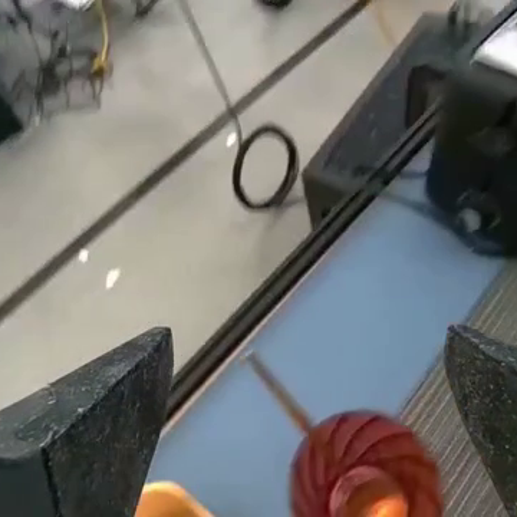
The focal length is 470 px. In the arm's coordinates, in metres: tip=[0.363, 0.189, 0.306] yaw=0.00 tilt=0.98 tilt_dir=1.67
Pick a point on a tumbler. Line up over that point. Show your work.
Tumbler: pixel (368, 467)
Where the gripper would land: (352, 492)
Gap right in the image ≈ 0.011 m
Gap up in the image ≈ 0.013 m
Image right, in the arm's axes = (cos(yaw), sin(yaw)) = (cos(0.00), sin(0.00)) = (1.000, 0.000)
Image up, in the arm's axes = (-sin(yaw), cos(yaw)) = (0.000, 1.000)
Move = gap right × image right + gap up × image up = 0.011 × (1.000, 0.000) + 0.013 × (0.000, 1.000) = (0.011, 0.013) m
Goal = tip + move = (0.363, 0.189) + (0.011, 0.013) = (0.374, 0.202) m
Length of the move = √(0.011² + 0.013²) = 0.017 m
Lined up before moving (within 0.02 m)? 0.017 < 0.02, so yes
